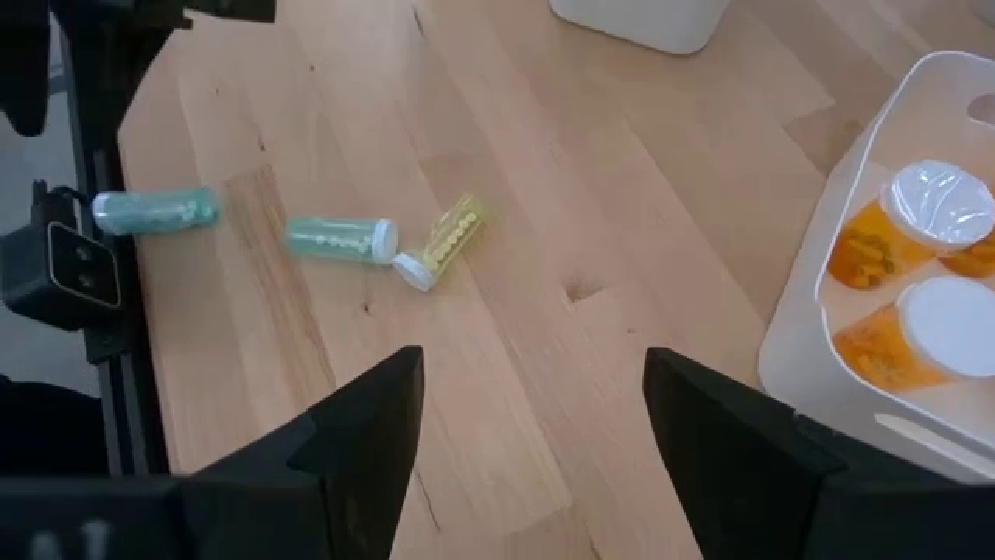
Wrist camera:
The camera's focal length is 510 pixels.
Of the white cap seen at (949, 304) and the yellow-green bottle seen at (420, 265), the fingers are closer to the yellow-green bottle.
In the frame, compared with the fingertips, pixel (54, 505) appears lower.
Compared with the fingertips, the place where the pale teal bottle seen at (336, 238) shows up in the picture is higher.
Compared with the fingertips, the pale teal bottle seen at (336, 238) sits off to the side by 10.5 cm to the left.
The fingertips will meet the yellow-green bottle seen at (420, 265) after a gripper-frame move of 5.4 cm to the left, 3.5 cm down and 17.1 cm forward.
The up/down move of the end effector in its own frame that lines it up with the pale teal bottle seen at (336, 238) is 2.5 cm down.
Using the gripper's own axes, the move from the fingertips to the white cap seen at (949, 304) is 18.6 cm to the right, 3.0 cm down and 10.5 cm forward.
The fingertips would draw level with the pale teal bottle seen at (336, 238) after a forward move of 18.9 cm.
